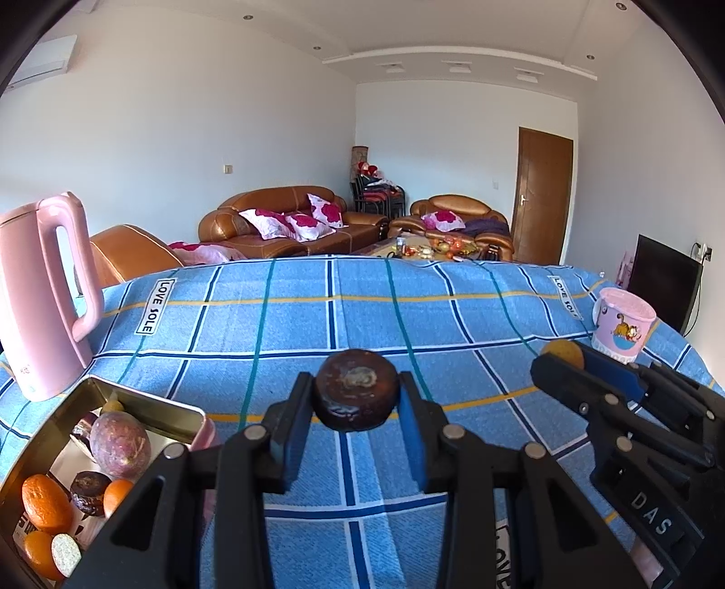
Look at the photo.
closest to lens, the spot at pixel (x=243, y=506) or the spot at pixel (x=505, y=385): The spot at pixel (x=243, y=506)
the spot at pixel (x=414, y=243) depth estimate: 81.4 in
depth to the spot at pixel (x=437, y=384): 9.5 in
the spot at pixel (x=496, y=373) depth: 9.9 in
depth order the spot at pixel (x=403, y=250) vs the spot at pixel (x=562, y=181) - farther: The spot at pixel (x=562, y=181)
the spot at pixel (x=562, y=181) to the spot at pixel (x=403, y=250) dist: 130.2 in
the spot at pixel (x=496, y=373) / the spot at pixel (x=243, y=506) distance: 10.5 in
